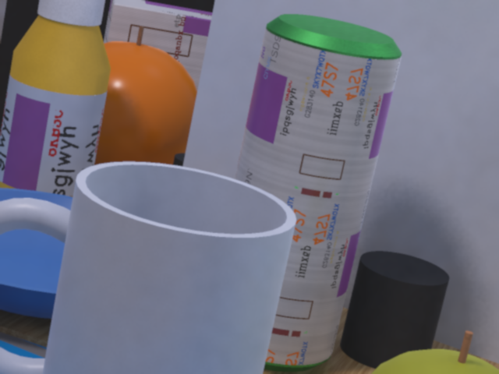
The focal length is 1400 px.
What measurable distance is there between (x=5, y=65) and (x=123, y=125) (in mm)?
1312

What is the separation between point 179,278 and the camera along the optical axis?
411 millimetres

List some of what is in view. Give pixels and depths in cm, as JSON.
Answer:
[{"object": "bottle", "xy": [54, 98], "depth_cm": 64.5}]

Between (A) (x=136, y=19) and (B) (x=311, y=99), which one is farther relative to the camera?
(A) (x=136, y=19)

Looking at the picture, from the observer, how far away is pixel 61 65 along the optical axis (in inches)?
25.27

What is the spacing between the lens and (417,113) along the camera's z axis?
606 mm

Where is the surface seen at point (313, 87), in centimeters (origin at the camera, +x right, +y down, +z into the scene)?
(2.4, -3.7, 51.6)

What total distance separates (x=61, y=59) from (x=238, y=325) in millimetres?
254

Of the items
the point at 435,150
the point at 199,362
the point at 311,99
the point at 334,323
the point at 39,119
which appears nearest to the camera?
the point at 199,362

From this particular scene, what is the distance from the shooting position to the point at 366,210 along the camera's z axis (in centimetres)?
62.4

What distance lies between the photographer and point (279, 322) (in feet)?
1.773

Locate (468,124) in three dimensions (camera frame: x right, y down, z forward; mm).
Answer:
(93, -27, 596)

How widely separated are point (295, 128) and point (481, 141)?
4.33 inches

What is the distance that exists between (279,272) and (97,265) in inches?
2.23

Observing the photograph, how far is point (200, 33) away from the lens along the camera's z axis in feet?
2.674

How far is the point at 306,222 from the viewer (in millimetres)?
529

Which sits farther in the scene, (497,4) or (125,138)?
(125,138)

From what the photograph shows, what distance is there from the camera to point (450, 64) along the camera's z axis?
23.45 inches
